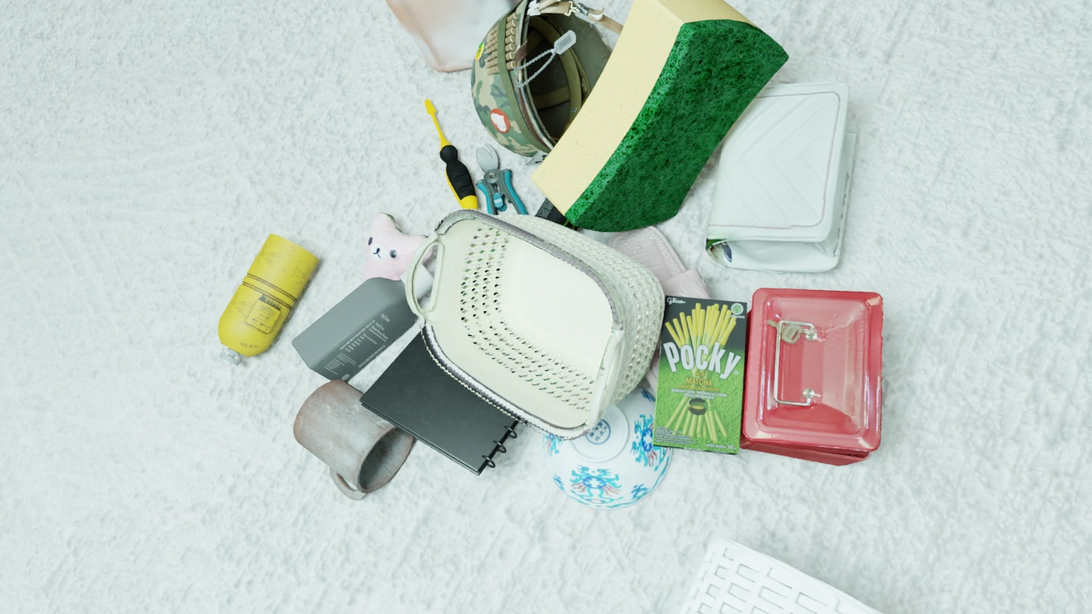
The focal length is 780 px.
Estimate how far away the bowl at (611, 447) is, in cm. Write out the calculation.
Opposite edges: (544, 460), (655, 403)
True size across the view ≈ 13.1 cm
Size in the image = √((655 − 544)² + (460 − 403)²) = 125 px
Depth = focal length × true size ÷ size in the image = 780 × 13.1 ÷ 125 = 81.7 cm
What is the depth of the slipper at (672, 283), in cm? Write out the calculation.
Opposite edges: (615, 234), (655, 397)
True size across the view ≈ 18.1 cm
Size in the image = √((655 − 615)² + (397 − 234)²) = 168 px
Depth = focal length × true size ÷ size in the image = 780 × 18.1 ÷ 168 = 84.0 cm
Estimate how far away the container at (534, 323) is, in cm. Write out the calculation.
Opposite edges: (415, 256), (646, 373)
True size across the view ≈ 25.7 cm
Size in the image = √((646 − 415)² + (373 − 256)²) = 259 px
Depth = focal length × true size ÷ size in the image = 780 × 25.7 ÷ 259 = 77.4 cm
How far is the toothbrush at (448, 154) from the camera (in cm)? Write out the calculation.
Opposite edges: (430, 100), (464, 209)
True size across the view ≈ 14.8 cm
Size in the image = √((464 − 430)² + (209 − 100)²) = 114 px
Depth = focal length × true size ÷ size in the image = 780 × 14.8 ÷ 114 = 101.3 cm
